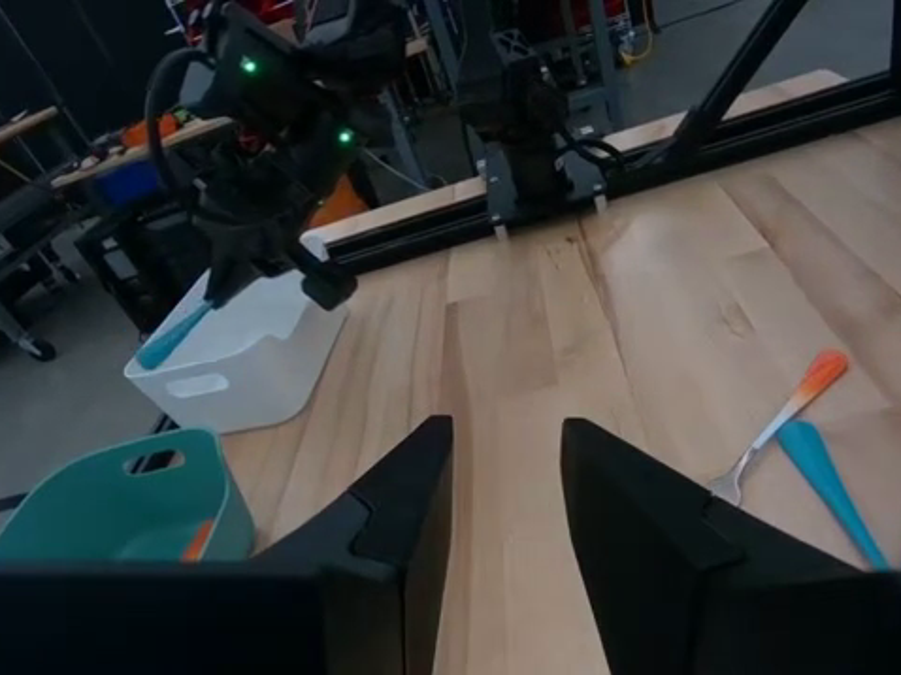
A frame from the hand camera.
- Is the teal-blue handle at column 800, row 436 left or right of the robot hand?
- Right.
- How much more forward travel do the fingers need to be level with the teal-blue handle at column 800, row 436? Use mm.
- 202 millimetres.
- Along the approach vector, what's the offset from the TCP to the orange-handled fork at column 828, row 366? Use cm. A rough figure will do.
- 25 centimetres.
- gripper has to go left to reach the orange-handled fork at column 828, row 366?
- No.
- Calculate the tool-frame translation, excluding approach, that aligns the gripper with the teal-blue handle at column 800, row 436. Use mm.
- 176 millimetres to the right, 107 millimetres down.
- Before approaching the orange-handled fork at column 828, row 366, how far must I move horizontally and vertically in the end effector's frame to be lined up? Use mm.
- 212 millimetres to the right, 83 millimetres down.
